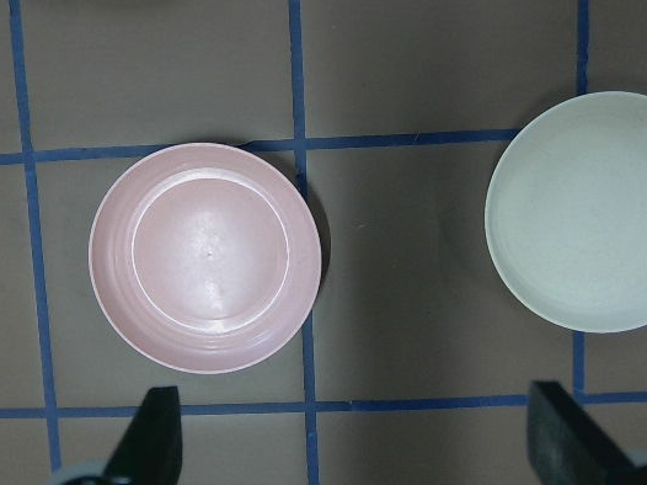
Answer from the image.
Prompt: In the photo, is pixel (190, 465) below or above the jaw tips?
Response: below

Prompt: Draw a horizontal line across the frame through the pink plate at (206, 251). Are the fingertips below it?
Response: yes

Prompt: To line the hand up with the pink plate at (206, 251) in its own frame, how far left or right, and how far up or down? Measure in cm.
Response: left: 10.5; down: 3.6

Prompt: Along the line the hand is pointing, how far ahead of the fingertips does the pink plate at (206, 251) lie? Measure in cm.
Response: 35.0

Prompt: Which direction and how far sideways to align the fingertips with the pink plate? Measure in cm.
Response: left: 10.5

